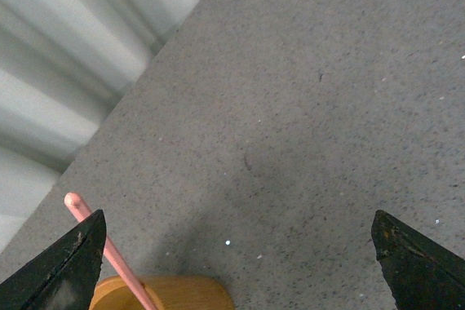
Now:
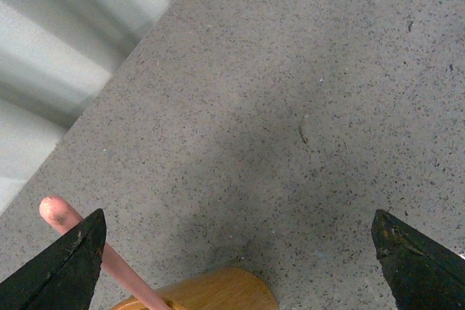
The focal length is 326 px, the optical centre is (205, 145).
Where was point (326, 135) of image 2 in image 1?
[265, 163]
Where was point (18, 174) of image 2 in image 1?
[18, 212]
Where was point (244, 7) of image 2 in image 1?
[201, 68]
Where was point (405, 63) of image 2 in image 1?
[319, 104]
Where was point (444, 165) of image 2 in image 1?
[350, 179]
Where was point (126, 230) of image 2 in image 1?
hidden
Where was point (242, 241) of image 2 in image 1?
[204, 253]
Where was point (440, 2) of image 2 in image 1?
[340, 60]
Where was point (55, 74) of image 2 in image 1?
[52, 127]
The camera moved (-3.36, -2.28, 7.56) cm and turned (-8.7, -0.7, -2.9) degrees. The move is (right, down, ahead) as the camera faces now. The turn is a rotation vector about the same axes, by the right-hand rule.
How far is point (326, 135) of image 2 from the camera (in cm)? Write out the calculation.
Same point in image 1: (265, 163)
Lens distortion: small
With the camera's turn undone = (265, 163) rotated by (8.7, 0.7, 2.9) degrees = (270, 117)
Parallax in x = 270 - 326 = -56 px
Pixels from centre = 270 - 205 = 65 px
Depth = (focal length · move right - pixels from centre · move ahead) / parallax = (326 · (-3.36) - 65 · 7.56) / (-56) = (-1095.36 - 491.4) / (-56) = -1586.76 / (-56) = 28.3 cm
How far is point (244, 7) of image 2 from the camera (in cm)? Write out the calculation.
Same point in image 1: (201, 68)
Lens distortion: small
With the camera's turn undone = (201, 68) rotated by (8.7, 0.7, 2.9) degrees = (210, 13)
Parallax in x = 210 - 244 = -34 px
Pixels from centre = 210 - 205 = 5 px
Depth = (focal length · move right - pixels from centre · move ahead) / parallax = (326 · (-3.36) - 5 · 7.56) / (-34) = (-1095.36 - 37.8) / (-34) = -1133.16 / (-34) = 33.3 cm
